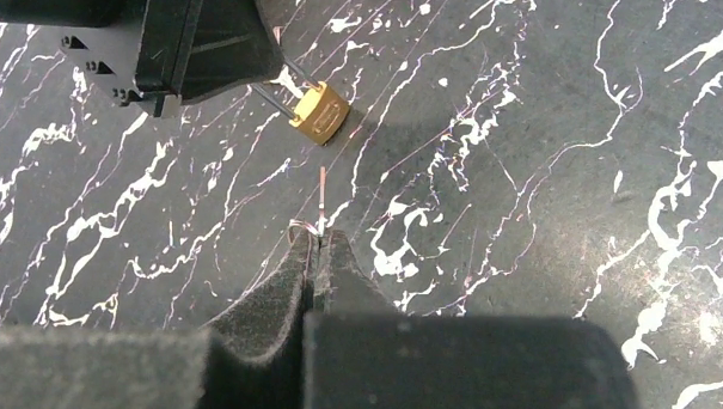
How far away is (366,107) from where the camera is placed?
0.30 meters

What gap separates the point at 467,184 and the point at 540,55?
0.08 metres

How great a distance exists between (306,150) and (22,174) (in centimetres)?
27.9

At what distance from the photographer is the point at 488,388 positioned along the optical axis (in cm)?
3.2

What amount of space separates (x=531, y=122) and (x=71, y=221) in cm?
33.8

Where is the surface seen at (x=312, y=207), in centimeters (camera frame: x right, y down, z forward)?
(-2.9, 0.1, 30.4)

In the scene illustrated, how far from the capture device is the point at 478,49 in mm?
279

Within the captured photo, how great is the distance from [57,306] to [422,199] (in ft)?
0.94

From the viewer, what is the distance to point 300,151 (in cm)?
31.5

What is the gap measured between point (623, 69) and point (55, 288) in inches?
15.78

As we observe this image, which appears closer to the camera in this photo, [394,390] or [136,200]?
[394,390]

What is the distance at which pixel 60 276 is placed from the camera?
0.38 metres

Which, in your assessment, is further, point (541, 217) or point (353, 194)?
point (353, 194)

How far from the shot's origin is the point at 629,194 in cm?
23.6

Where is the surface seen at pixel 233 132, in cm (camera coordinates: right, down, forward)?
(-8.5, -4.8, 33.9)

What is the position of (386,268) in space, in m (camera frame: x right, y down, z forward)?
(0.013, 0.034, 0.278)

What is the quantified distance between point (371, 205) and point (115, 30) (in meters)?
0.16

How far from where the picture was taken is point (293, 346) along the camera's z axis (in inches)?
2.74

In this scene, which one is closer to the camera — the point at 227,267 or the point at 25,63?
the point at 227,267

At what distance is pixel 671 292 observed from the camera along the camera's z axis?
22.3 cm

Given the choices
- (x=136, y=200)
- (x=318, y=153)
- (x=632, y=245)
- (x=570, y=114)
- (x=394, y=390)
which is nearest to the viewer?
(x=394, y=390)

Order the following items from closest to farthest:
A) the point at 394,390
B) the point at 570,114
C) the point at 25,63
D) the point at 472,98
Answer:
the point at 394,390 < the point at 570,114 < the point at 472,98 < the point at 25,63

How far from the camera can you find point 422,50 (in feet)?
0.96
